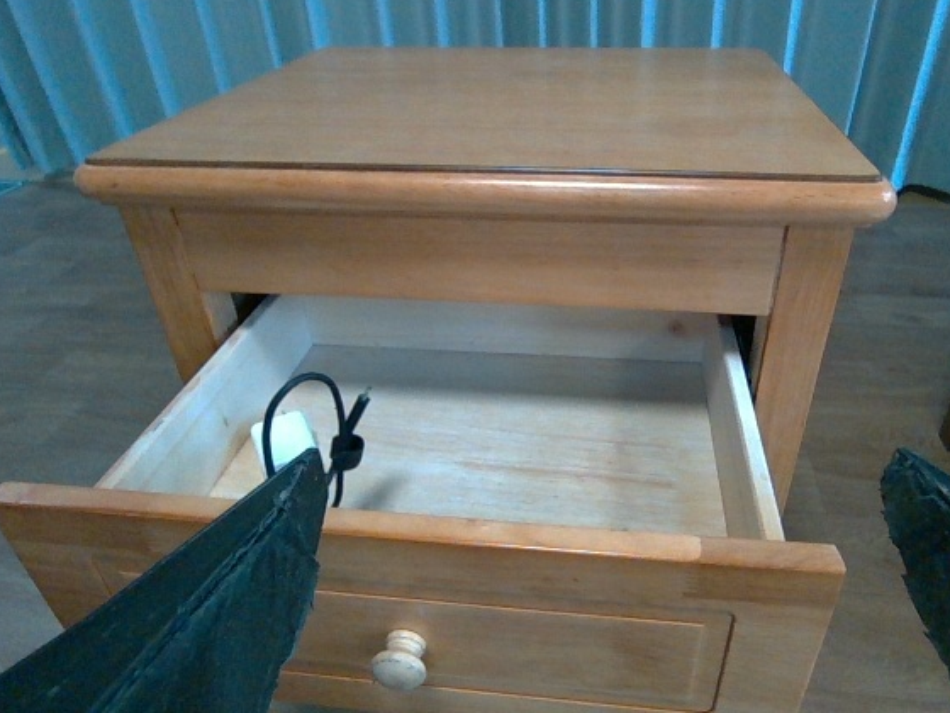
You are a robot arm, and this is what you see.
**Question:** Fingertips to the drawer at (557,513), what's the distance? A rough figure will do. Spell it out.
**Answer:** Thirty-four centimetres

